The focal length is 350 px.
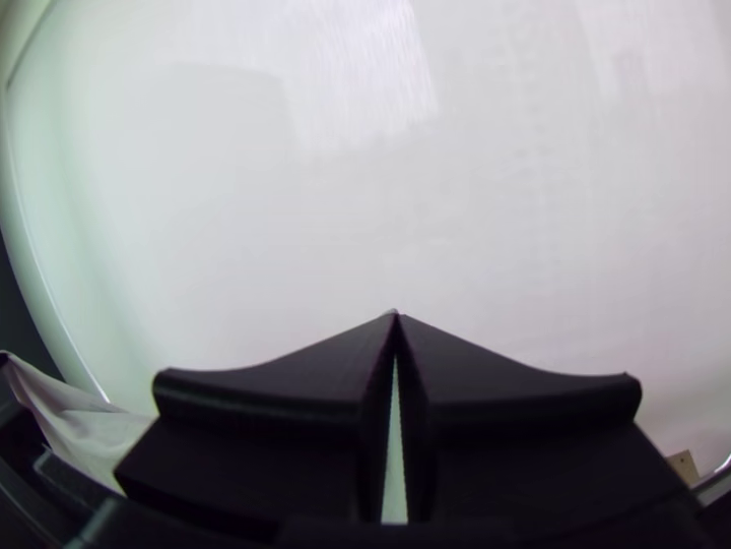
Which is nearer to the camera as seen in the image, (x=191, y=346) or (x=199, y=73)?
(x=199, y=73)

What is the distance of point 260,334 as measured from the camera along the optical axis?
1.651ft

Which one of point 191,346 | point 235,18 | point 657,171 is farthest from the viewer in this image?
point 191,346

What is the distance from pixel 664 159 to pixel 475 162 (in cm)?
22.0

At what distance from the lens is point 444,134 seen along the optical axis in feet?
1.054

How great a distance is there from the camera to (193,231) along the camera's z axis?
464 millimetres

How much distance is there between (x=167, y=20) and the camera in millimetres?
341

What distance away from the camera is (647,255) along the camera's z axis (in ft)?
0.998

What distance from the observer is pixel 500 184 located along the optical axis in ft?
1.069

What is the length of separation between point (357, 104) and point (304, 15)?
0.127 meters

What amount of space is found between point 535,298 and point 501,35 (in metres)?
0.288

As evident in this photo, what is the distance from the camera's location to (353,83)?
1.062 feet

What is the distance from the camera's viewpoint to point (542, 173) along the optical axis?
0.308 meters

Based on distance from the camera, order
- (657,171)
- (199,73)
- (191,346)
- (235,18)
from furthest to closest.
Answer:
(191,346) → (199,73) → (235,18) → (657,171)

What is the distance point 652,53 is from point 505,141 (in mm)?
205

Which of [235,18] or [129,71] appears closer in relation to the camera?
[235,18]

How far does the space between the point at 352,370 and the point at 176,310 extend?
59.1 centimetres

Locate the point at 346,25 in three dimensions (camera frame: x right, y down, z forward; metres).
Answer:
(-0.025, -0.257, 0.298)

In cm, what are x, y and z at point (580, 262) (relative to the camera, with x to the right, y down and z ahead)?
(23.5, -0.7, 33.3)

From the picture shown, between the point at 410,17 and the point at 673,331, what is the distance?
1.667 feet

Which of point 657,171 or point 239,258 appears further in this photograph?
point 239,258

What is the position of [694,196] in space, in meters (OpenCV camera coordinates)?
(0.374, -0.075, 0.256)

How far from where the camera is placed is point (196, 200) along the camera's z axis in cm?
44.2
